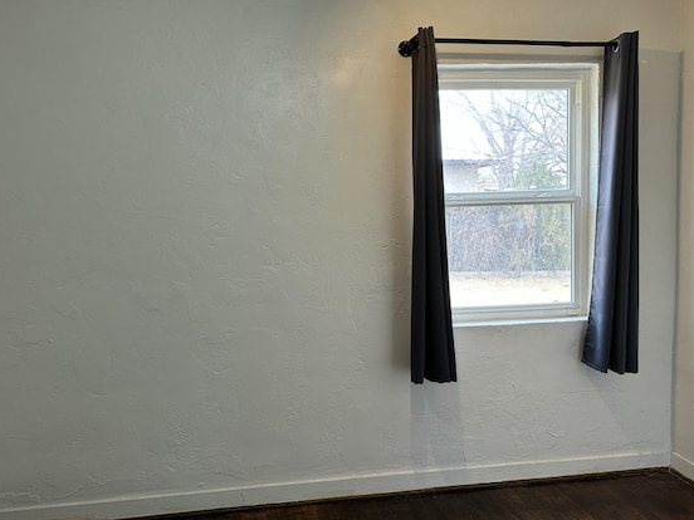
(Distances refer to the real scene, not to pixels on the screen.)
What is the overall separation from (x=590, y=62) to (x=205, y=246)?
6.34 feet

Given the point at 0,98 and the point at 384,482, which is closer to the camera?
the point at 0,98

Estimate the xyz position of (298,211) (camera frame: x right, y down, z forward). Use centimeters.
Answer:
(-21, -21, 239)

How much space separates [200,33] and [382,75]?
0.79 meters

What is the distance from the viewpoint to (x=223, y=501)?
7.95ft

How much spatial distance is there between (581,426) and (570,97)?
1.58 meters

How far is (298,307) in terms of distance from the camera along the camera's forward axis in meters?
2.42

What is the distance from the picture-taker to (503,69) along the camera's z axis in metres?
2.55

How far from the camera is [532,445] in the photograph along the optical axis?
2.67 metres

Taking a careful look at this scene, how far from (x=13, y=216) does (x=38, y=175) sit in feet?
0.64

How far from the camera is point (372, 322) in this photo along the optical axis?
2.49m

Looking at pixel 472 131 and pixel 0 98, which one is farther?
pixel 472 131

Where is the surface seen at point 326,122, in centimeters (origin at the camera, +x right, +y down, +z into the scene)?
(-9, -60, 238)

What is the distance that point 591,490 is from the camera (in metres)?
2.59

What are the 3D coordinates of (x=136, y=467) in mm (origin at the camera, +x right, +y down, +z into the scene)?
(-912, 900, 2359)

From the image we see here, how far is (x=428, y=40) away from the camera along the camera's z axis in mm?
2294

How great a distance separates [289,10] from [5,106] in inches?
47.8

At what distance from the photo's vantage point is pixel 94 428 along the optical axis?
7.59 ft

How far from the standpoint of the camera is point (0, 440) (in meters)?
2.25

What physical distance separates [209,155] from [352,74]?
2.32 feet

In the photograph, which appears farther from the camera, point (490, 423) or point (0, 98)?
point (490, 423)
